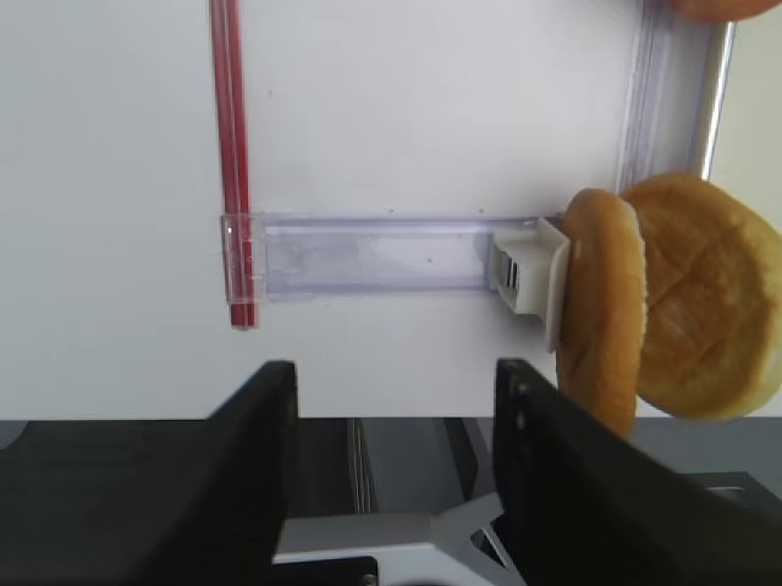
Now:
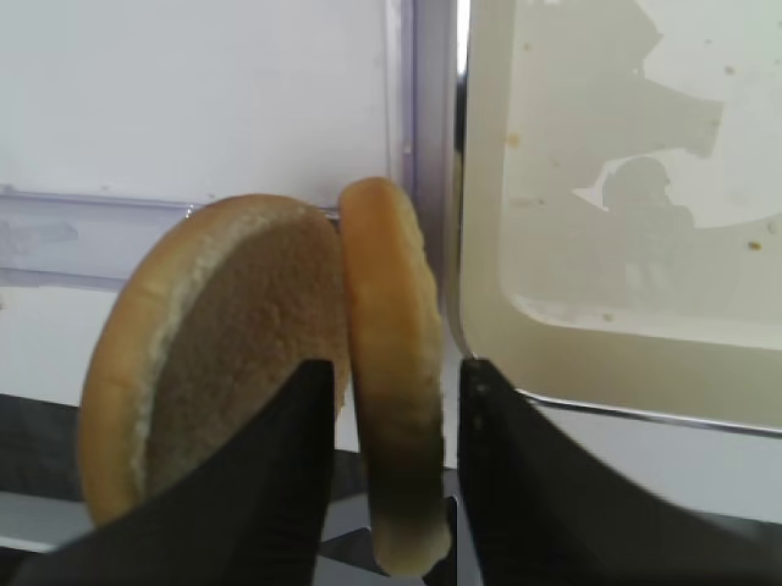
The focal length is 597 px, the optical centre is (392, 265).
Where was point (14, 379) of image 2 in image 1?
hidden
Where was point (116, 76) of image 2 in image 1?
[429, 125]
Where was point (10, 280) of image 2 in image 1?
[275, 299]
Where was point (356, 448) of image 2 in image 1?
hidden
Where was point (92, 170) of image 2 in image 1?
[386, 197]
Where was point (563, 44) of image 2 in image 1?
[737, 100]
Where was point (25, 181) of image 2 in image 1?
[322, 210]
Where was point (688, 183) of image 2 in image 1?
out of view
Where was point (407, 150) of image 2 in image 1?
[631, 169]
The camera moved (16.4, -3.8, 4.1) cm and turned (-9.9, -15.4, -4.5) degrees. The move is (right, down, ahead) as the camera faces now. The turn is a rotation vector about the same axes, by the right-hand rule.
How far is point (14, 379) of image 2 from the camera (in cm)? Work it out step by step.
Same point in image 1: hidden, so can't triangulate
Depth by eye ≈ 25.4 cm
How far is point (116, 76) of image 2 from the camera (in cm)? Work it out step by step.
Same point in image 1: (429, 125)
Lens distortion: small
Without the rotation = (429, 125) rotated by (9.9, 15.4, 4.5) degrees = (622, 8)
Shift in x = 622 − 116 = 506 px
Pixels from centre = 622 − 392 = 230 px
Depth = (focal length × move right − pixels from centre × move ahead) ÷ shift = (597 × 16.4 − 230 × 4.1) ÷ 506 = (9790.8 − 943) ÷ 506 = 8847.8 ÷ 506 = 17.5 cm
